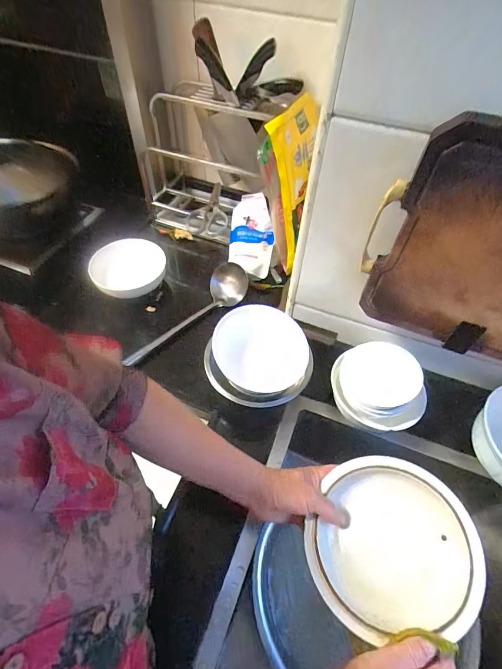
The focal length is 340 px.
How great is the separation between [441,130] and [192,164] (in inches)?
25.13

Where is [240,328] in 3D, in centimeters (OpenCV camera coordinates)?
(-1.8, -1.0, 57.1)

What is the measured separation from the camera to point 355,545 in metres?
0.43

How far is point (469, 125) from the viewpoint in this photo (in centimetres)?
29.9

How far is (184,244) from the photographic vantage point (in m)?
0.87

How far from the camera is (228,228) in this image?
31.57 inches

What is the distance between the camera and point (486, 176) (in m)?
0.32

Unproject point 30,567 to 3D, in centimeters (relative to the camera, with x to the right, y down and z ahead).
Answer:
(-13.3, 14.1, 20.8)

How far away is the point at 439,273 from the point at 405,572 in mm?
356

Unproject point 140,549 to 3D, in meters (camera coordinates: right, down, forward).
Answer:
(-0.098, 0.191, 0.305)

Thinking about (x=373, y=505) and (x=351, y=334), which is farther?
(x=351, y=334)

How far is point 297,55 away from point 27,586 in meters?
0.89

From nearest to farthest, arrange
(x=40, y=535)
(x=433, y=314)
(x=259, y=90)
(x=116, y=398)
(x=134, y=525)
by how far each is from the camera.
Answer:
(x=40, y=535) < (x=134, y=525) < (x=116, y=398) < (x=433, y=314) < (x=259, y=90)

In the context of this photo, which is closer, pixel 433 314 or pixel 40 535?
pixel 40 535

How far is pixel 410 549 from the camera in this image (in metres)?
0.41

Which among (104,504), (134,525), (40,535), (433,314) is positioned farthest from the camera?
(433,314)

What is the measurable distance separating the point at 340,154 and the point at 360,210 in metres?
0.08

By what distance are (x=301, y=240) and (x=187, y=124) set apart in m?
0.43

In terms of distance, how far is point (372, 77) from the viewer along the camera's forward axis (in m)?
0.34

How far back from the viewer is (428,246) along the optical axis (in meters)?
0.40

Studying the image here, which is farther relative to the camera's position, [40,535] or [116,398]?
[116,398]

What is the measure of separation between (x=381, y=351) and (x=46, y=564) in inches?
18.89

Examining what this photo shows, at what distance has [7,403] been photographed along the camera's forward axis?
0.22 metres
